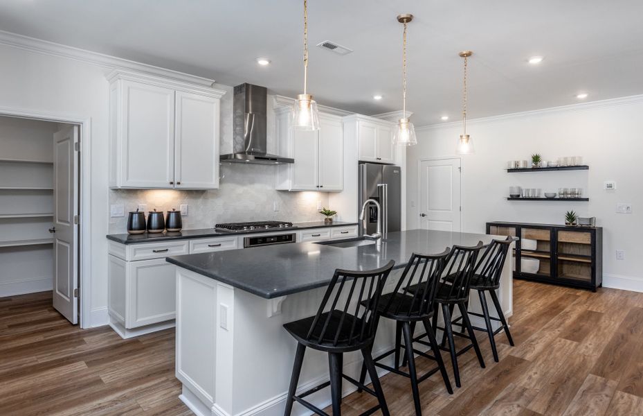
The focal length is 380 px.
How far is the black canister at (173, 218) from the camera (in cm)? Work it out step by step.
Opposite edges: (174, 208), (174, 232)
Actual size ≈ 24.4 cm
Apparent size = 232 - 208 = 24 px
Depth = focal length * actual size / apparent size = 380 * 24.4 / 24 = 386.3 cm
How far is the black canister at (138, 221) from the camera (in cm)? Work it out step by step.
Opposite edges: (136, 209), (136, 234)
Actual size ≈ 24.1 cm
Apparent size = 234 - 209 = 25 px
Depth = focal length * actual size / apparent size = 380 * 24.1 / 25 = 366.3 cm
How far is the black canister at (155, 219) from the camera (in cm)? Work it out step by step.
Opposite edges: (154, 209), (154, 233)
Actual size ≈ 23.7 cm
Apparent size = 233 - 209 = 24 px
Depth = focal length * actual size / apparent size = 380 * 23.7 / 24 = 375.2 cm
